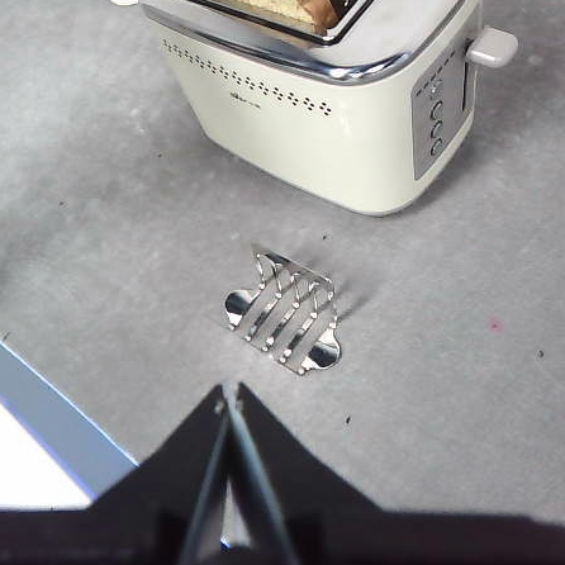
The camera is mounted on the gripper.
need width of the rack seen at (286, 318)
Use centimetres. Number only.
9.7
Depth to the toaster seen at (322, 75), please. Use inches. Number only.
14.3
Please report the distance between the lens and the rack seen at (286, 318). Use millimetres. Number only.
489
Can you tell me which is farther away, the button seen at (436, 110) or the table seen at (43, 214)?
table
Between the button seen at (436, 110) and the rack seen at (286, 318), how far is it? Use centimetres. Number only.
19.8
